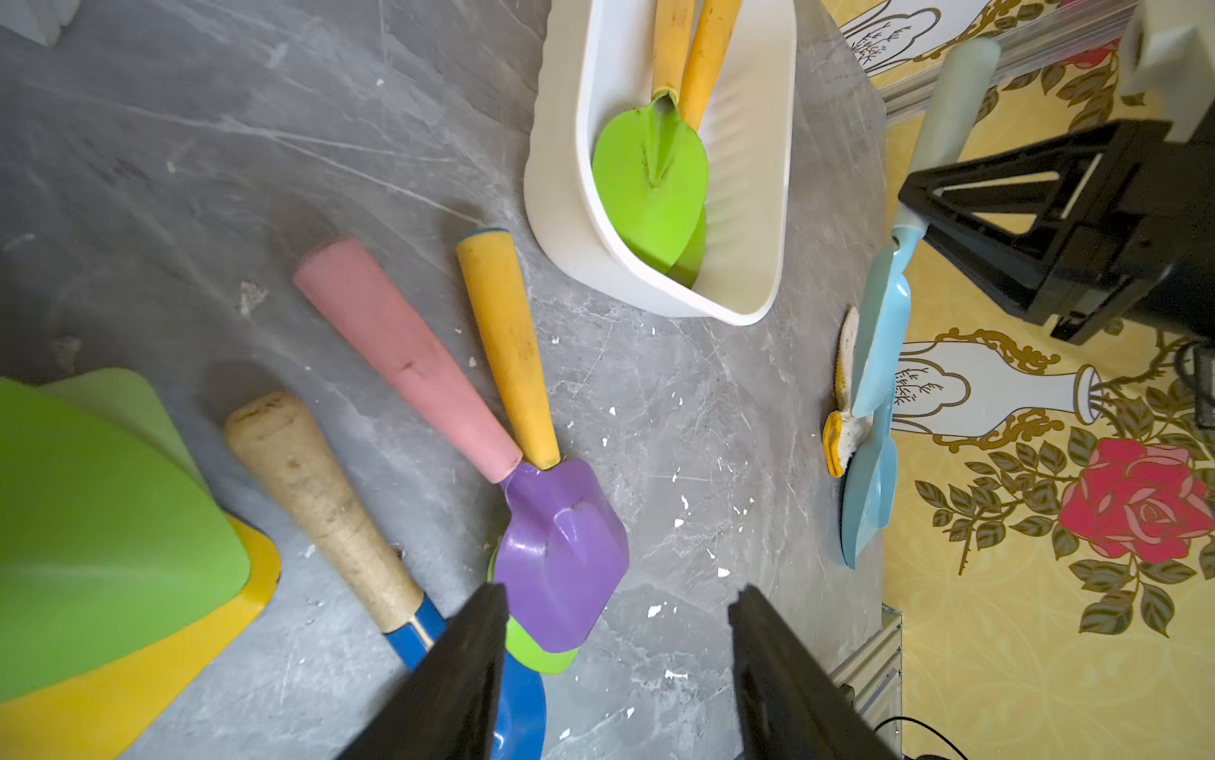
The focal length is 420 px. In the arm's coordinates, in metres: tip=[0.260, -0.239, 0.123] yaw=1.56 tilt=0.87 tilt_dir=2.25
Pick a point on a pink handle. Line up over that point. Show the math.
Pink handle: at (343, 280)
Where the gripper would land: (422, 504)
Gap right in the picture ~ -0.035 m
Gap up in the picture ~ 0.081 m
Picture right, in the arm's axes = (cos(yaw), sin(yaw)) = (cos(1.56), sin(1.56)) = (0.011, 1.000)
Picture up, in the arm's axes = (-sin(yaw), cos(yaw)) = (-1.000, 0.011)
Move = gap right * picture right + gap up * picture up = -0.035 * (0.011, 1.000) + 0.081 * (-1.000, 0.011) = (-0.081, -0.034) m
New position = tip + move = (0.260, -0.239) + (-0.081, -0.034) = (0.179, -0.273) m
Length of the move = sqrt((-0.081)**2 + (-0.034)**2) = 0.088 m
Lined up already (within 0.02 m)? 0.088 >= 0.02, so no
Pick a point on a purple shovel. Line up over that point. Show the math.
Purple shovel: at (563, 552)
Where the gripper would land: (422, 504)
Gap right in the picture ~ 0.051 m
Gap up in the picture ~ -0.022 m
Picture right, in the arm's axes = (cos(yaw), sin(yaw)) = (cos(1.56), sin(1.56)) = (0.011, 1.000)
Picture up, in the arm's axes = (-sin(yaw), cos(yaw)) = (-1.000, 0.011)
Move = gap right * picture right + gap up * picture up = 0.051 * (0.011, 1.000) + (-0.022) * (-1.000, 0.011) = (0.023, 0.051) m
New position = tip + move = (0.260, -0.239) + (0.023, 0.051) = (0.283, -0.188) m
Length of the move = sqrt(0.023**2 + 0.051**2) = 0.056 m
Lined up already (within 0.02 m)? 0.056 >= 0.02, so no
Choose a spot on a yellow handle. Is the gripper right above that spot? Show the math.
Yellow handle: at (487, 251)
Where the gripper would land: (422, 504)
Gap right in the picture ~ 0.017 m
Gap up in the picture ~ 0.101 m
Picture right, in the arm's axes = (cos(yaw), sin(yaw)) = (cos(1.56), sin(1.56)) = (0.011, 1.000)
Picture up, in the arm's axes = (-sin(yaw), cos(yaw)) = (-1.000, 0.011)
Move = gap right * picture right + gap up * picture up = 0.017 * (0.011, 1.000) + 0.101 * (-1.000, 0.011) = (-0.101, 0.018) m
New position = tip + move = (0.260, -0.239) + (-0.101, 0.018) = (0.159, -0.221) m
Length of the move = sqrt((-0.101)**2 + 0.018**2) = 0.103 m
Lined up (within 0.02 m)? 0.103 >= 0.02, so no
